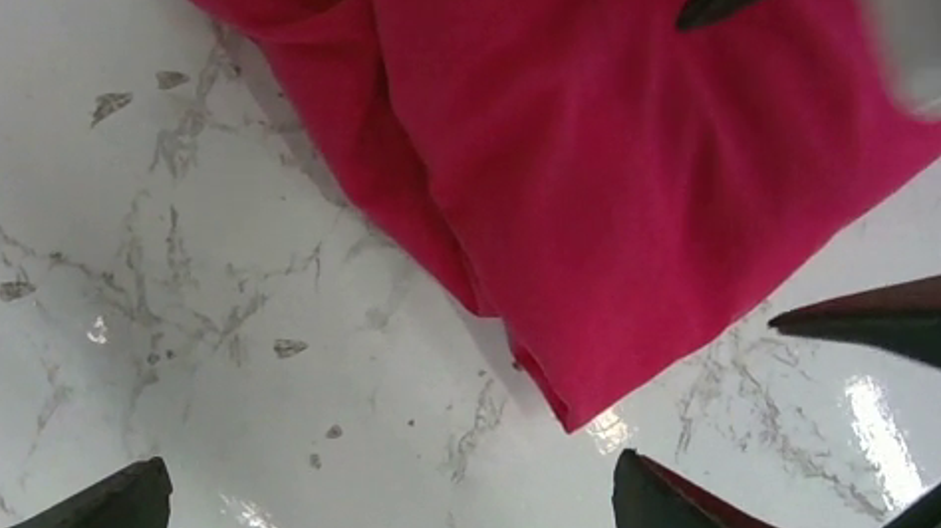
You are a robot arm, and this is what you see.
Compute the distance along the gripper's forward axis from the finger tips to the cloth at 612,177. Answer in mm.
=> 119 millimetres in the pointing direction.
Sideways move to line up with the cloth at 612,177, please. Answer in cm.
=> 6.8 centimetres right, more or less.
